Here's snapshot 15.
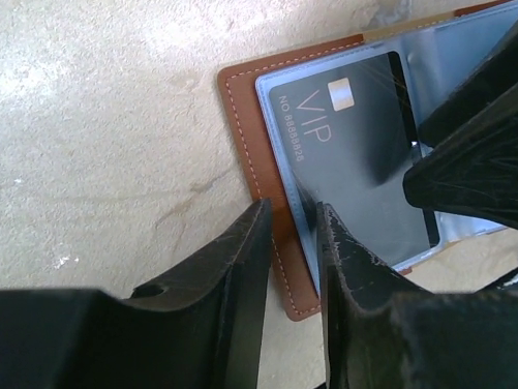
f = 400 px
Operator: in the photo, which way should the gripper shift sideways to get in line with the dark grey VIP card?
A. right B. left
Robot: A
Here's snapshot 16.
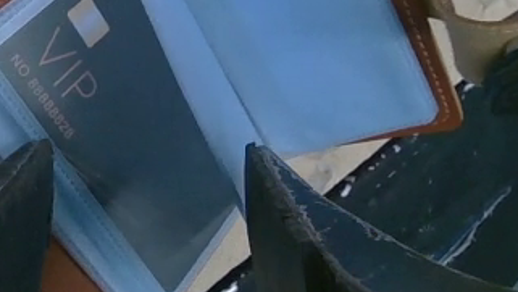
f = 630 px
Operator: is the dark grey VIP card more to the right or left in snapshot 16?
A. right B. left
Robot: B
